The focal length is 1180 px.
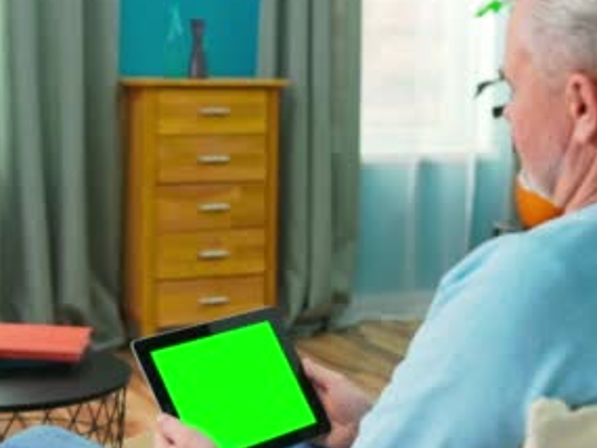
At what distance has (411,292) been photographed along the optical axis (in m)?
4.71

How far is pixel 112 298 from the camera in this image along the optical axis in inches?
156

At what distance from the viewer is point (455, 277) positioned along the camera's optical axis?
3.36 ft

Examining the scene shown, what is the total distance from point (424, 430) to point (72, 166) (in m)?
2.95

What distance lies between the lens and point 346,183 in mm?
4354

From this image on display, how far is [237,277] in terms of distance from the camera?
3.95 metres

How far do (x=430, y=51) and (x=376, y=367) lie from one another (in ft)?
4.58

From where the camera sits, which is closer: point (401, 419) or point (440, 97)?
point (401, 419)

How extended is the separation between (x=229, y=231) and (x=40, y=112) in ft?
2.34

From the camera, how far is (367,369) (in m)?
3.76

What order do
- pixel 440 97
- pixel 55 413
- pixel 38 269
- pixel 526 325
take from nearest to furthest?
pixel 526 325
pixel 55 413
pixel 38 269
pixel 440 97

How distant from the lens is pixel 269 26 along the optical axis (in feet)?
13.4

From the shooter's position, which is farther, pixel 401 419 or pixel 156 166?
pixel 156 166

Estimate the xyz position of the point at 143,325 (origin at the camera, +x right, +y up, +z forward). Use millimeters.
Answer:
(-503, -330, 3840)

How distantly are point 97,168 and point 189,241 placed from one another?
1.32 ft

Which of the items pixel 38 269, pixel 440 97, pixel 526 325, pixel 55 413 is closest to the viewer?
pixel 526 325

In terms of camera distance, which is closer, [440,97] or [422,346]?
[422,346]

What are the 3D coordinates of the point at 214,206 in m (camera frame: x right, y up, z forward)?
(-0.27, 0.06, 3.86)

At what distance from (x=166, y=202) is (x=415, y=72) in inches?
49.9

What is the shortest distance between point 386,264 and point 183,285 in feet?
3.61

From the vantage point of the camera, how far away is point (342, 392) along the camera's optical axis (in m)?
1.48

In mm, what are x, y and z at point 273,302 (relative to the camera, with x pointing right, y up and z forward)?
(-87, -273, 4091)

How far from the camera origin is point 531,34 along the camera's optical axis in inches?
41.0
